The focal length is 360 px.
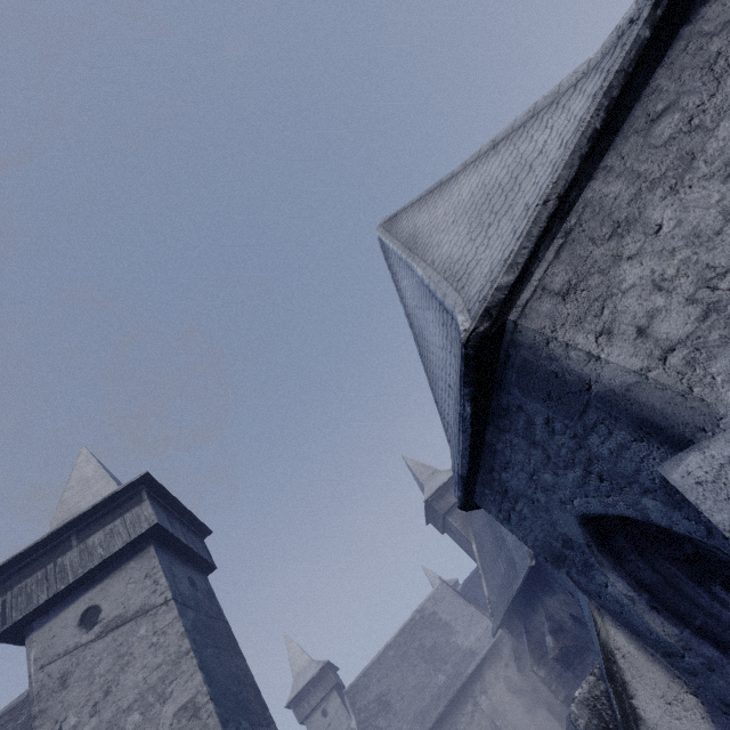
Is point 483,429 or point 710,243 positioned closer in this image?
point 710,243

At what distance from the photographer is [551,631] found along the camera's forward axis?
15.0 metres

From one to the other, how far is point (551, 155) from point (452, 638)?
36770mm

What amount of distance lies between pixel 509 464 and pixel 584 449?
0.91 meters

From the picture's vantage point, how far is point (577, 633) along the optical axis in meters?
14.1

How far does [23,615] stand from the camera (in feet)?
27.7

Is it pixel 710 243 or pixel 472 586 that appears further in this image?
pixel 472 586

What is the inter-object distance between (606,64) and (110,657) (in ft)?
41.3

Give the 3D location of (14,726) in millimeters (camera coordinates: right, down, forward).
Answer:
(-7778, 8005, 8094)

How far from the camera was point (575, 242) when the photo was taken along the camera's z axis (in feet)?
8.45

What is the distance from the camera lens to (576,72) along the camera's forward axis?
3.31 meters

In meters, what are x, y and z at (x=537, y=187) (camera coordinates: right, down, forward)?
(1.42, -1.46, 3.00)

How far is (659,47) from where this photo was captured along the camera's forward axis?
2457mm

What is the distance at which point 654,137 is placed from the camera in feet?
7.93

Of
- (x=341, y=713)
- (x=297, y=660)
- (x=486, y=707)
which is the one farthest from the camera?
(x=297, y=660)

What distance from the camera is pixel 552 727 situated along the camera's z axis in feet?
81.1

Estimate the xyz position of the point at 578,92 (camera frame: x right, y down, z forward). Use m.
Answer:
(1.85, -2.36, 3.16)

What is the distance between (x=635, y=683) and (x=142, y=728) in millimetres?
8798

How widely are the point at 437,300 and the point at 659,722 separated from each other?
4.34 meters

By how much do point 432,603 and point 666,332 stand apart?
38.9 meters

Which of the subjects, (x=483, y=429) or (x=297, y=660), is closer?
(x=483, y=429)

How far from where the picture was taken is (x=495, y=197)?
12.4 feet

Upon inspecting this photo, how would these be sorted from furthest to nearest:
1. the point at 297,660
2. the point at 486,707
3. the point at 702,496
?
1. the point at 297,660
2. the point at 486,707
3. the point at 702,496
